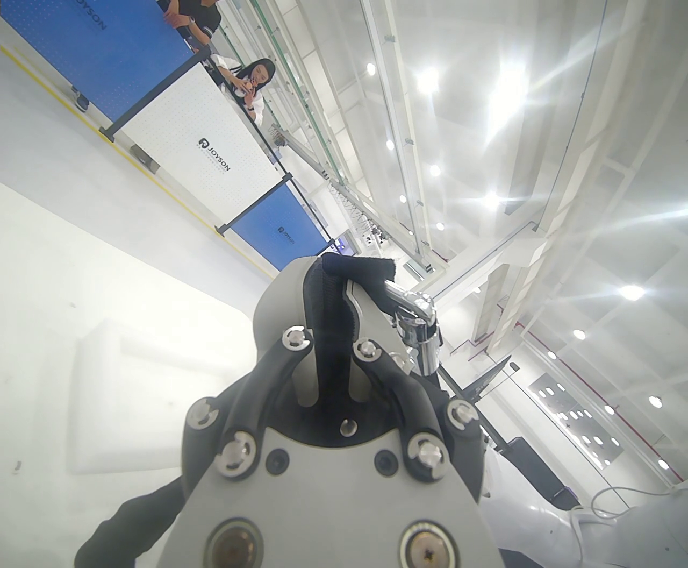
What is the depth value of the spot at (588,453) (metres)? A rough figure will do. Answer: about 4.93 metres
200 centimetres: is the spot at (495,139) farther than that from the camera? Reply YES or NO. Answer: YES
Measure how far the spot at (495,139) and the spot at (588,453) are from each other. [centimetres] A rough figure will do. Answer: about 660 centimetres
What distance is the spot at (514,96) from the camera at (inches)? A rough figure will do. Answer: about 114 inches
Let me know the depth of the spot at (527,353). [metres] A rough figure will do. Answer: about 6.55 metres
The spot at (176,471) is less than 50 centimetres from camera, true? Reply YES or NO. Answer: YES
